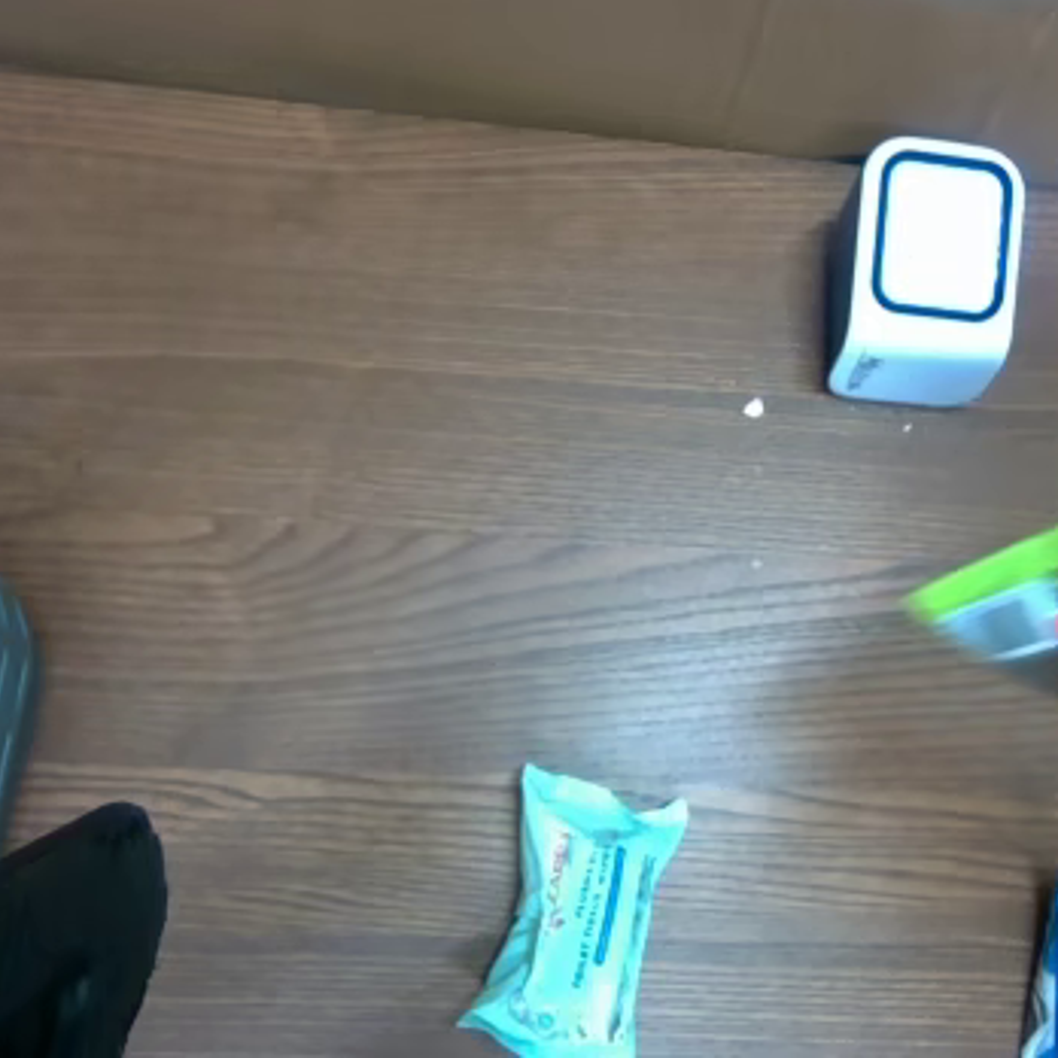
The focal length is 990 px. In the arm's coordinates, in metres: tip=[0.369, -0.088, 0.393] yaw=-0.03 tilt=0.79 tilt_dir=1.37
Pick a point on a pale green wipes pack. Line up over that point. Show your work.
Pale green wipes pack: pixel (554, 1007)
Going straight down, the gripper lands at: (523, 842)
Offset right in the image ≈ 0.015 m
Offset up in the image ≈ -0.067 m
Image right, in the arm's axes = (cos(yaw), sin(yaw)) = (cos(-0.03), sin(-0.03)) = (1.000, -0.030)
Image up, in the arm's axes = (-sin(yaw), cos(yaw)) = (0.030, 1.000)
Move = offset right * image right + offset up * image up = 0.015 * (1.000, -0.030) + (-0.067) * (0.030, 1.000) = (0.013, -0.067) m
Goal = tip + move = (0.369, -0.088) + (0.013, -0.067) = (0.382, -0.155) m
Distance to move = sqrt(0.013^2 + (-0.067)^2) = 0.068 m
Lined up already (within 0.02 m)? 0.068 >= 0.02, so no
